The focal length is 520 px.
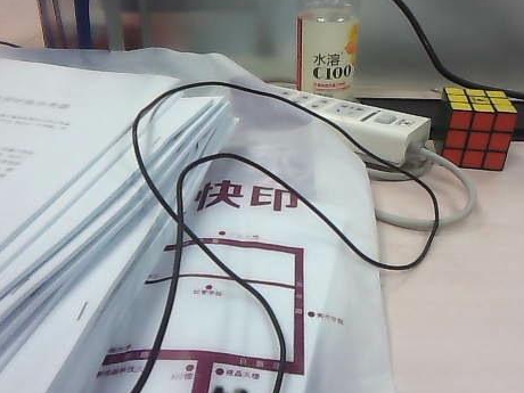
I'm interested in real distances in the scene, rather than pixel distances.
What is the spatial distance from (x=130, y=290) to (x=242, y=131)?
0.211 m

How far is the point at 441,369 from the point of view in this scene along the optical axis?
0.282 metres

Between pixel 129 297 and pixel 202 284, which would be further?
pixel 202 284

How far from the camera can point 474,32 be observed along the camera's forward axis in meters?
0.621

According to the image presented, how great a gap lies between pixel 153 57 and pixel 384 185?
234mm

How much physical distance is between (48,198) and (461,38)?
1.748 ft

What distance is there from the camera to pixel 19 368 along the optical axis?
206 millimetres

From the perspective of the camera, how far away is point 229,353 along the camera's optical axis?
0.833 ft

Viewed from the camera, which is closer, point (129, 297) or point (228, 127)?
point (129, 297)

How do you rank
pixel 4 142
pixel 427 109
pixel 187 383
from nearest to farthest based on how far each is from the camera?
pixel 187 383 < pixel 4 142 < pixel 427 109

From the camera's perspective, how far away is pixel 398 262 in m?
0.359

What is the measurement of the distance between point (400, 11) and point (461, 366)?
0.452 m

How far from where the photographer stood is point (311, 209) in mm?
361

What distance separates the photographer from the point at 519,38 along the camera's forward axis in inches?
24.59

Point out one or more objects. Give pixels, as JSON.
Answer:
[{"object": "thin black cable", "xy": [246, 285]}, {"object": "clear bag", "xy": [79, 259]}]

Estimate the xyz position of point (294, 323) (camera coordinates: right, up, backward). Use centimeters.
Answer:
(1.7, -6.8, -27.6)

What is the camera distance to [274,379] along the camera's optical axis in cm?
24.5

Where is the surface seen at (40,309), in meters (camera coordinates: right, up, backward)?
(-0.096, -0.049, -0.230)
